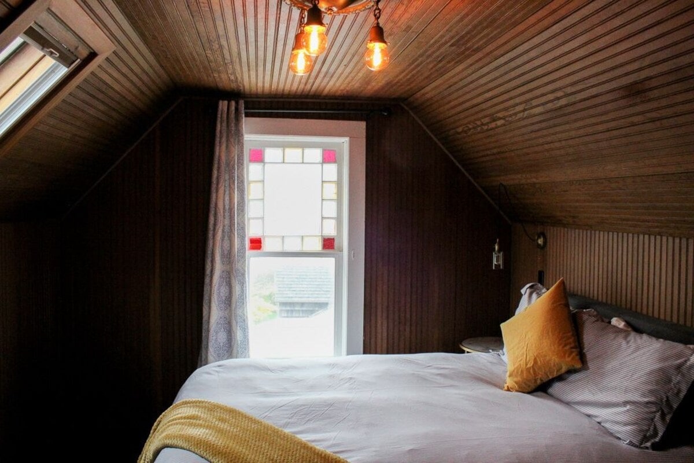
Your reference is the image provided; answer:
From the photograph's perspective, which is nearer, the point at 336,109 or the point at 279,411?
the point at 279,411

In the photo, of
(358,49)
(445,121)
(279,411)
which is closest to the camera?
(279,411)

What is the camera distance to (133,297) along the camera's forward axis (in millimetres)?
3396

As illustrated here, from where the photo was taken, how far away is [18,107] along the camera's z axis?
2.10m

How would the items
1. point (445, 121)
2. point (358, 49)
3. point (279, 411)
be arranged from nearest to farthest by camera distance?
point (279, 411) < point (358, 49) < point (445, 121)

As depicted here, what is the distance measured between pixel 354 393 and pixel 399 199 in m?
1.76

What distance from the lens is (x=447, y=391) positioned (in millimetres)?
2273

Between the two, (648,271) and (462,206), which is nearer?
(648,271)

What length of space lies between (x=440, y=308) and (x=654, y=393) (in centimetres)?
193

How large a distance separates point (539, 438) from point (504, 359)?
937 mm

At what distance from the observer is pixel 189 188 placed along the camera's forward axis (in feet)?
11.3

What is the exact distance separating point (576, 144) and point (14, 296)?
307 centimetres

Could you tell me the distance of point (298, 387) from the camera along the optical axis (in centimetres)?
232

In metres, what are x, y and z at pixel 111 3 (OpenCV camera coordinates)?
(-0.90, -0.87, 1.88)

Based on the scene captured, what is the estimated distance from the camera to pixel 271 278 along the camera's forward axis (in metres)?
3.63

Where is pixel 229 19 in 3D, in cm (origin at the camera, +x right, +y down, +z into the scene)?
(-50, -90, 210)

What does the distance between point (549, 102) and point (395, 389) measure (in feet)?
5.07

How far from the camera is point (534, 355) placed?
2.26 metres

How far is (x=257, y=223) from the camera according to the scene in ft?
11.9

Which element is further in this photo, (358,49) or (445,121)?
(445,121)

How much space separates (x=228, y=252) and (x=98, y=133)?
42.1 inches

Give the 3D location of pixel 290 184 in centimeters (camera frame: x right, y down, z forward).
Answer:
(-42, -34, 364)

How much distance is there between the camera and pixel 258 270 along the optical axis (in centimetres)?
362
